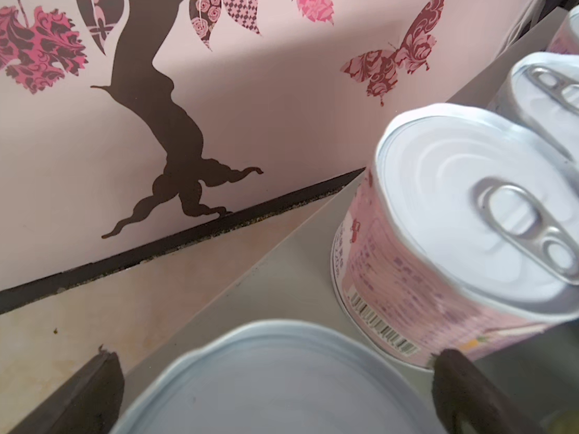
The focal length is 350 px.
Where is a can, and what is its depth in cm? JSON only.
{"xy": [474, 253], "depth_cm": 9.8}
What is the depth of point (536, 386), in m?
0.135
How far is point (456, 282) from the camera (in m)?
0.092
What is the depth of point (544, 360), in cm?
14.0
